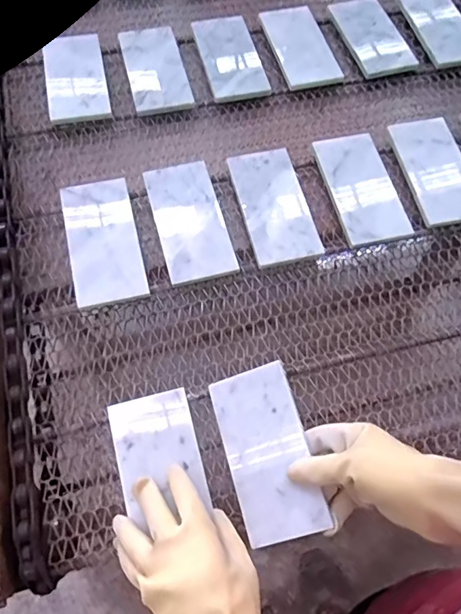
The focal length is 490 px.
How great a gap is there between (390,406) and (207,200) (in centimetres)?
31.2

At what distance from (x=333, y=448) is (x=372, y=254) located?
0.806 ft

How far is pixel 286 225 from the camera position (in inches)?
22.50

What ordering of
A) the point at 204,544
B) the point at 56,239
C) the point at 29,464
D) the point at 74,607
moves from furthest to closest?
the point at 74,607 > the point at 56,239 > the point at 29,464 > the point at 204,544

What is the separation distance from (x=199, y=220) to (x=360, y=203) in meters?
0.196

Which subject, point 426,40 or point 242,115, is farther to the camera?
point 426,40

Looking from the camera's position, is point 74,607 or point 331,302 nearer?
point 331,302

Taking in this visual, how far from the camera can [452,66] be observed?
0.754 m

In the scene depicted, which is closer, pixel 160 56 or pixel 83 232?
pixel 83 232

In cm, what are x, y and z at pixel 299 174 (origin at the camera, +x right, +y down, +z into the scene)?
(8.9, -17.2, 62.9)

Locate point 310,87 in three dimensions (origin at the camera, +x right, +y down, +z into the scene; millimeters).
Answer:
(116, -317, 700)

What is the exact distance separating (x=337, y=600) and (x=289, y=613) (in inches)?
4.40

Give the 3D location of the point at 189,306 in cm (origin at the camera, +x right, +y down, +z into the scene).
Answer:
(-4.6, 0.0, 53.9)

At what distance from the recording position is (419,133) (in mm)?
649

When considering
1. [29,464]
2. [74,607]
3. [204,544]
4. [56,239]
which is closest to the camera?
[204,544]

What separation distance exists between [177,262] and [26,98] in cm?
35.0

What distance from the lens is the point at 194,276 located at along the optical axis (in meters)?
0.542

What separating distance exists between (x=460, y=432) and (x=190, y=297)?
31.8 centimetres

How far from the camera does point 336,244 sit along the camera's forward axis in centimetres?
58.0

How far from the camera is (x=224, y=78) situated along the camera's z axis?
2.254 ft

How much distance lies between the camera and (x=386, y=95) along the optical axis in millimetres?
706

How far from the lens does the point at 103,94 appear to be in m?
0.662

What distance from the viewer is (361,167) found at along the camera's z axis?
2.014 feet
